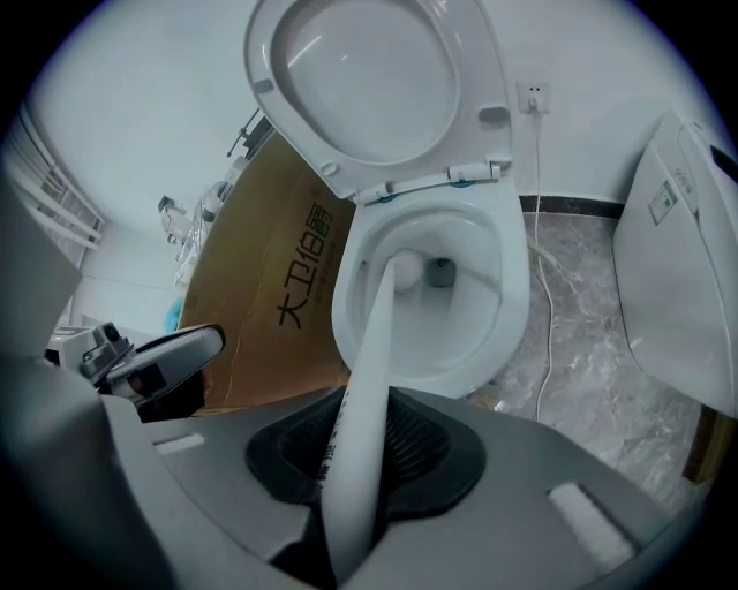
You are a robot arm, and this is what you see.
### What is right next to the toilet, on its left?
A brown cardboard sheet or box with Chinese writing is to the left of the toilet.

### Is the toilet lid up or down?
Up

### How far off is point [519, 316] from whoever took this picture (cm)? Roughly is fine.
19

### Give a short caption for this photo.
Gripper holding a white brush-like tool in a toilet bowl

